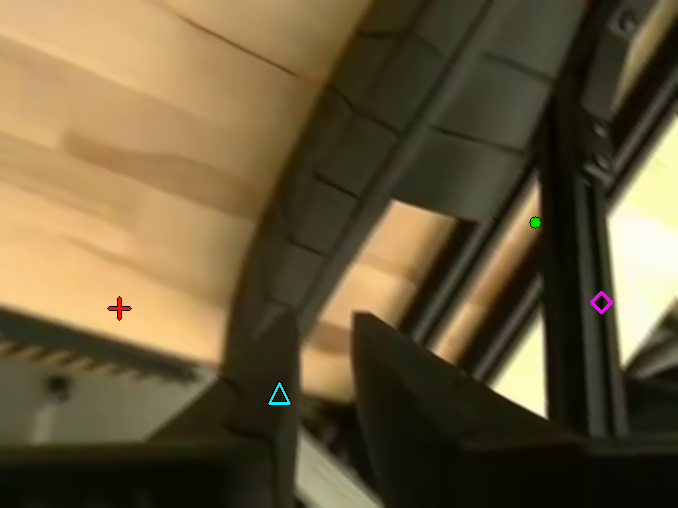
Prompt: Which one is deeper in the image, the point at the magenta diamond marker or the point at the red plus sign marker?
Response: the point at the red plus sign marker

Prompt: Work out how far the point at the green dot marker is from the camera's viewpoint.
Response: 32.8 cm

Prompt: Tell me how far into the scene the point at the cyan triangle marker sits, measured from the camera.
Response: 6.8 cm

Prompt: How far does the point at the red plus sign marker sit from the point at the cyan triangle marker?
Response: 26.1 cm

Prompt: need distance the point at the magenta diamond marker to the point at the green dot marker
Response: 10.1 cm

